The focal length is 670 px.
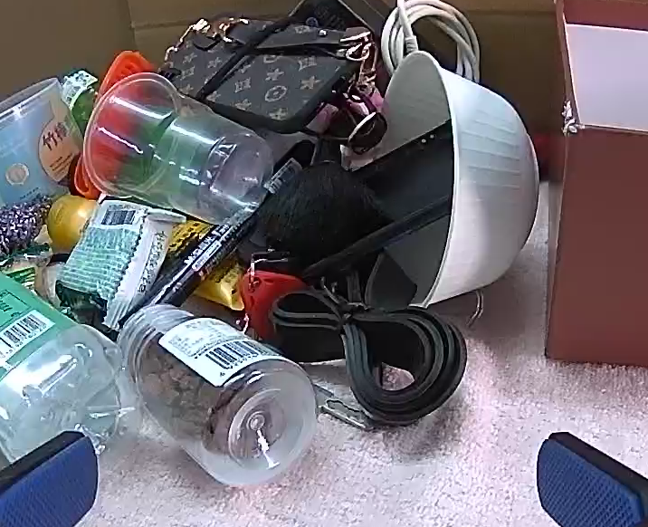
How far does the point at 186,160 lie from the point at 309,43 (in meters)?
0.10

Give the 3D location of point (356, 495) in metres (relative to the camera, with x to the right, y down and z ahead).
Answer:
(0.012, 0.084, 0.235)

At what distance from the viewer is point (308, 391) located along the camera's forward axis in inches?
9.38

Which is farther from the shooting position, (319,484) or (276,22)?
(276,22)

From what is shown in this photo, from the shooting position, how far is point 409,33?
0.36 meters

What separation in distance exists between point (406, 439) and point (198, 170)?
148mm

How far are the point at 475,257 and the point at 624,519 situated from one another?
17.7cm

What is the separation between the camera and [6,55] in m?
0.54

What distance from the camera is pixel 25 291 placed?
257 mm

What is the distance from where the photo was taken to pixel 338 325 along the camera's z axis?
27.4 cm

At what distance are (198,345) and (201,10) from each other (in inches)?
11.97

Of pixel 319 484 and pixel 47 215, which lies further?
pixel 47 215

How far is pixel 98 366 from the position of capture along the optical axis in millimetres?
244

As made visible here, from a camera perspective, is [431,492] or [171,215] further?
[171,215]

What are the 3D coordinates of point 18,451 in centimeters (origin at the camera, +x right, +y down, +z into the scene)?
(-10.7, 6.6, 21.5)

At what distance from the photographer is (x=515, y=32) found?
0.39m

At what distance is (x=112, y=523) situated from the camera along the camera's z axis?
23.4 cm
